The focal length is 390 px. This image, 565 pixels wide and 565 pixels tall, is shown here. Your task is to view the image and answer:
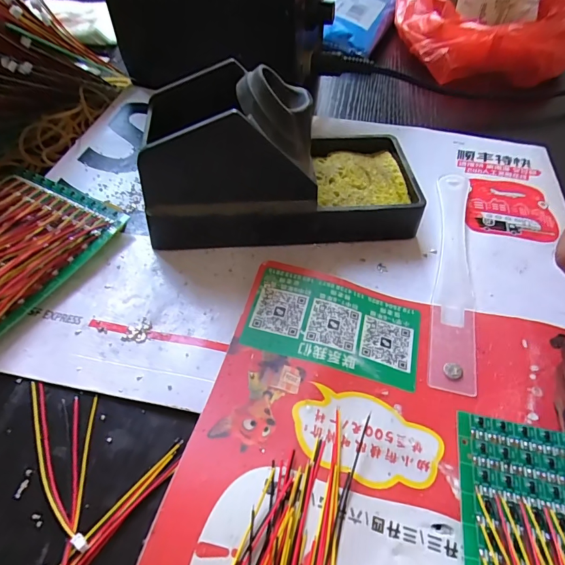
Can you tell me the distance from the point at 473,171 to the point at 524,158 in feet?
0.15

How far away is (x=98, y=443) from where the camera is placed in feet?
0.50

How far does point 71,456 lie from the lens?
5.89 inches

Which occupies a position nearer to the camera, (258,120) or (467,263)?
(258,120)

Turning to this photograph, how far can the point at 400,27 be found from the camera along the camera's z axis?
1.244ft

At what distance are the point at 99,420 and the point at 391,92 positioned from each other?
337 mm

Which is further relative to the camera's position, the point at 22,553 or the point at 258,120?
the point at 258,120

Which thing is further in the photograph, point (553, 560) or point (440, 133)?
point (440, 133)

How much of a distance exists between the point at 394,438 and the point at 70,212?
0.669 ft

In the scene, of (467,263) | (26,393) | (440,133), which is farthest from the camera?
(440,133)

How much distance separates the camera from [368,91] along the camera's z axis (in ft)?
1.13

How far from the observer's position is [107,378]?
0.548 feet

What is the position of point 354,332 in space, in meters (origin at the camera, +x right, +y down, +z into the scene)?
(0.034, 0.024, 0.182)

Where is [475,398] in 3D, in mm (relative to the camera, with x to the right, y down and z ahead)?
(84, 50, 167)

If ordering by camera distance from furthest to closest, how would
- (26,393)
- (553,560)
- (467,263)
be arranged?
(467,263) > (26,393) > (553,560)

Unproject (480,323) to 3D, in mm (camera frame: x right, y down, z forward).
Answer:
(97, 20, 188)

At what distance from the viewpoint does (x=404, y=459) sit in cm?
15.1

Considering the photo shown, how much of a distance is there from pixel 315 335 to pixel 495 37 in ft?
1.05

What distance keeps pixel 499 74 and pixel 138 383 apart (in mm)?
395

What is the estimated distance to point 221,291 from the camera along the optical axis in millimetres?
199

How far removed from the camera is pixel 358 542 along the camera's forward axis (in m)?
0.13

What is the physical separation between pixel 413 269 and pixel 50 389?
18.7 cm

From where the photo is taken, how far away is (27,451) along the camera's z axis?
15.0cm
